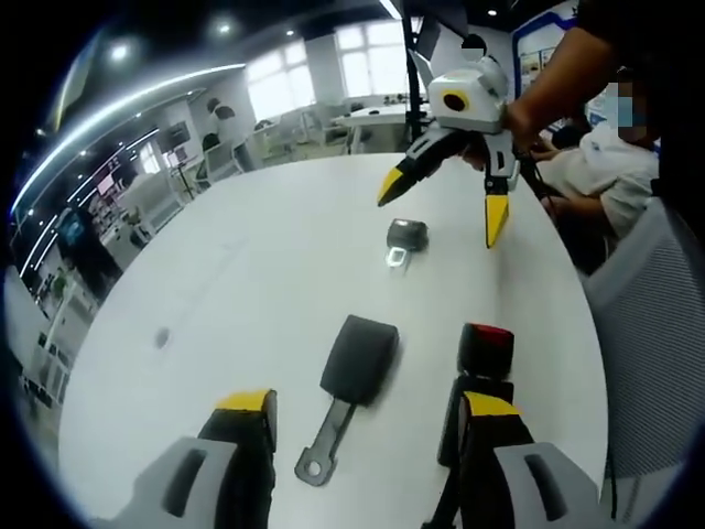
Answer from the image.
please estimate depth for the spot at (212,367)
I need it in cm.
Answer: 22.5 centimeters.
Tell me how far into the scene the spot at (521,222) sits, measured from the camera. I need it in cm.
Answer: 32.3 centimeters.
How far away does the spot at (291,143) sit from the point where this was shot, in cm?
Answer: 288.1 centimeters.
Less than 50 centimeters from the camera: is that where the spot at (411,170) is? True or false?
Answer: True.
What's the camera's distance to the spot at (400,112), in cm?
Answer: 136.2 centimeters.
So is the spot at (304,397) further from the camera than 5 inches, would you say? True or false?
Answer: True.
